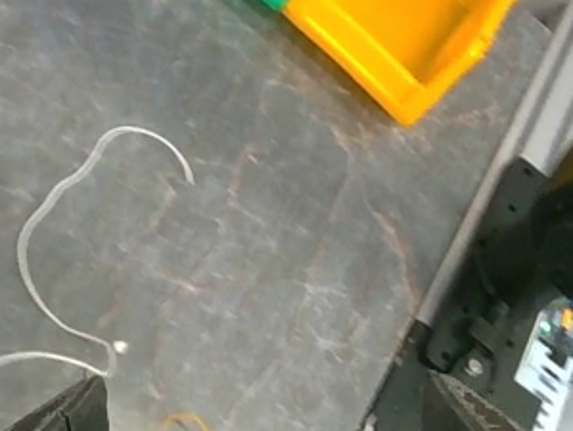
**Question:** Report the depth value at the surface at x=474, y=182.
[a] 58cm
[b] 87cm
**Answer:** [a] 58cm

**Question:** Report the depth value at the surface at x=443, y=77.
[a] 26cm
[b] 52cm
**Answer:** [b] 52cm

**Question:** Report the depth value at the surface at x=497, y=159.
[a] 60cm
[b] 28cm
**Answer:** [a] 60cm

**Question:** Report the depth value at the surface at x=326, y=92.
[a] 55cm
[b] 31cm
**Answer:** [a] 55cm

